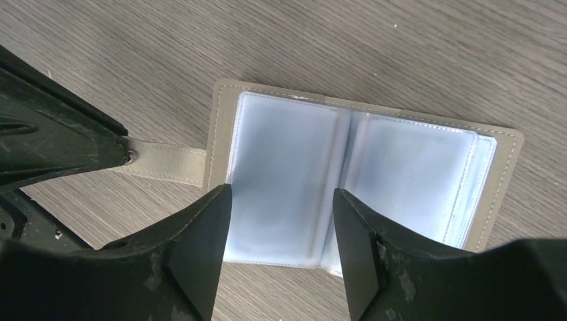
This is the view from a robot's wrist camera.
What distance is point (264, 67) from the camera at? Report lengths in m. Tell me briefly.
About 0.171 m.
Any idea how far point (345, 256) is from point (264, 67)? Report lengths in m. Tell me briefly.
Approximately 0.114 m.
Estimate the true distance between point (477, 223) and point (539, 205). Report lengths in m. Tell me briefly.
Looks like 0.029 m.
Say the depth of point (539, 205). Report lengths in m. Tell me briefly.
Around 0.147 m.
